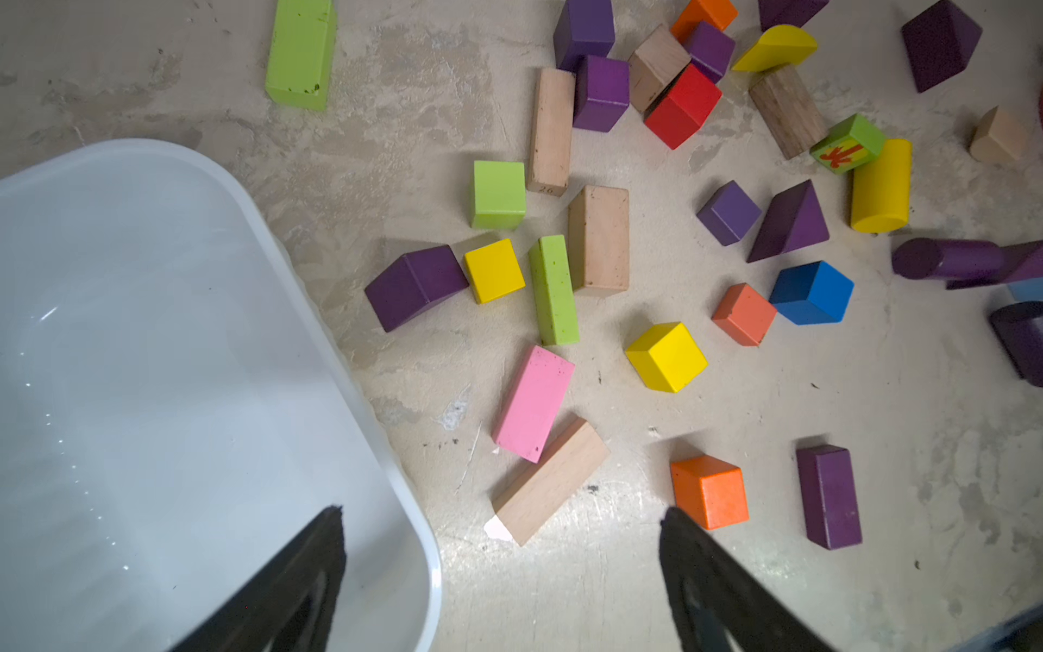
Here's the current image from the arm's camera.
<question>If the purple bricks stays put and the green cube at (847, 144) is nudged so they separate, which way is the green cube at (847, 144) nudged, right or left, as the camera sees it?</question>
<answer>right</answer>
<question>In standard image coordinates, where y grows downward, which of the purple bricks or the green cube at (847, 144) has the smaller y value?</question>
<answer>the green cube</answer>
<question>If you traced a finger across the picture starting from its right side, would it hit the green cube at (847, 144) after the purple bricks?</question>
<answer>no</answer>
